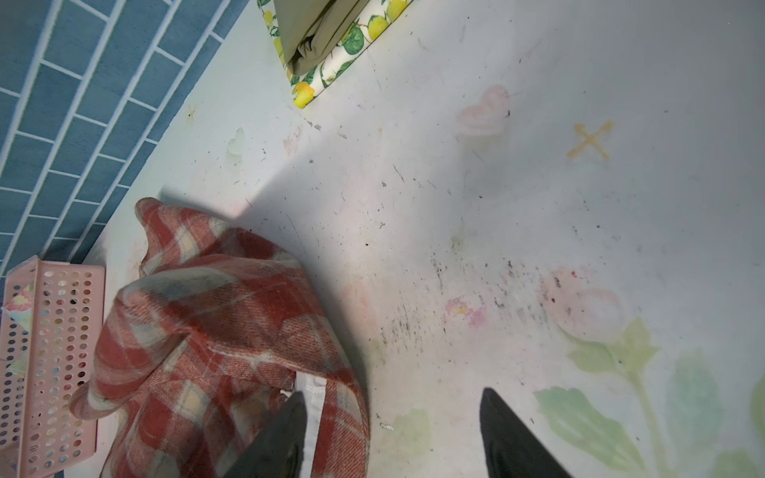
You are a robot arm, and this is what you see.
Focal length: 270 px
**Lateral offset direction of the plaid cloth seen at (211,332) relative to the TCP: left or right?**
left

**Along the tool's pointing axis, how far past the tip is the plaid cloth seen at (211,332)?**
~69 millimeters

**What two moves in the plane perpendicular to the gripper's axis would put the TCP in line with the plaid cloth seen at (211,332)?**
left by 110 millimeters; down by 33 millimeters

